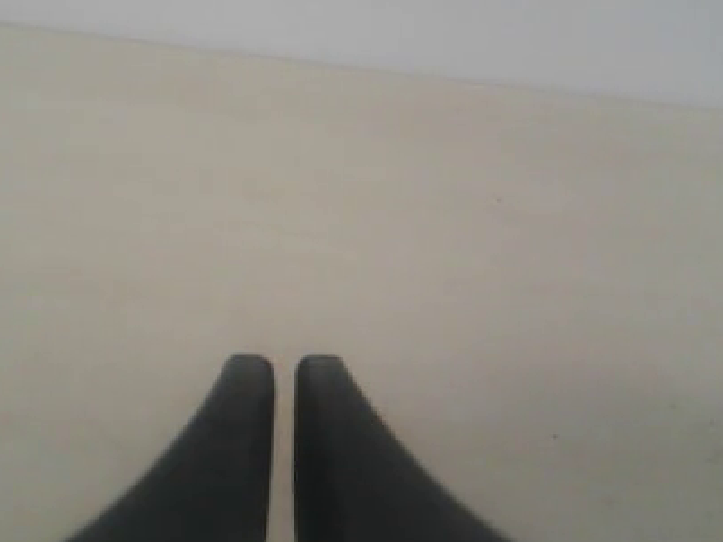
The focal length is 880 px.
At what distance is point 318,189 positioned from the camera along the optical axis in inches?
21.07

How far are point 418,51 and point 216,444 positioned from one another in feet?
2.105

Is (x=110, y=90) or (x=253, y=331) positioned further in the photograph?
(x=110, y=90)

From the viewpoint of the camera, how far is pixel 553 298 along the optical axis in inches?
18.84

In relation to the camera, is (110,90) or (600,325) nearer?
(600,325)

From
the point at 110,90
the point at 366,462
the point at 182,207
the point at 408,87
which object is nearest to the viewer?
the point at 366,462

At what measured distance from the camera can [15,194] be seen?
489mm

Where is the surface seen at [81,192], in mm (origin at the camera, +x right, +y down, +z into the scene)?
(-161, -45, 498)

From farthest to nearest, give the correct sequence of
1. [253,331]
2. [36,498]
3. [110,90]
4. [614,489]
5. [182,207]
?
[110,90]
[182,207]
[253,331]
[614,489]
[36,498]

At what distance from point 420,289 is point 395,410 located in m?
0.091

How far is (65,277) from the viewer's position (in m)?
0.435

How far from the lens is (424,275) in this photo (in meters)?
0.477

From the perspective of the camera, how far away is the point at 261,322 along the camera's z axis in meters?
0.427

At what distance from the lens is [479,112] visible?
2.166ft

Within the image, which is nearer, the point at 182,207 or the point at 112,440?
the point at 112,440

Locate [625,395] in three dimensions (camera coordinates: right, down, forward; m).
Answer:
(0.121, 0.057, 0.425)

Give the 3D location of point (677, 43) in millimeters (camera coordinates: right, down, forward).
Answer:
(241, -175, 691)

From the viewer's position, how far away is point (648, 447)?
0.400 m

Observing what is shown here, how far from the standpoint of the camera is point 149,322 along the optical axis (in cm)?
41.6

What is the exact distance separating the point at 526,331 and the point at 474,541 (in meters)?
0.388

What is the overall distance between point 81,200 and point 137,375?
149mm

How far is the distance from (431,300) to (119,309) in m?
0.158

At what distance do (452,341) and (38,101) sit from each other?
0.335m
